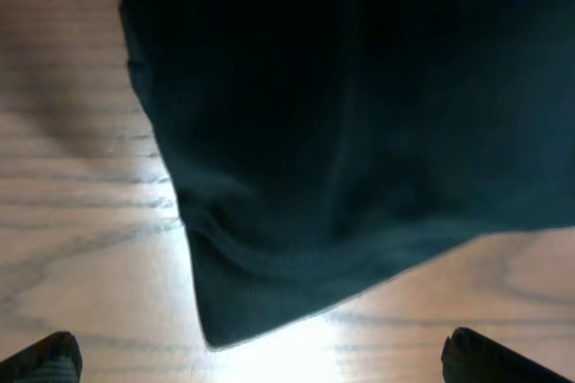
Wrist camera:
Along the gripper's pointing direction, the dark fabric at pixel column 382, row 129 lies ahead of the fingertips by 5.7 cm.
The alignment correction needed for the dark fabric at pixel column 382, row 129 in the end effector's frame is 4.1 cm right and 4.1 cm up.
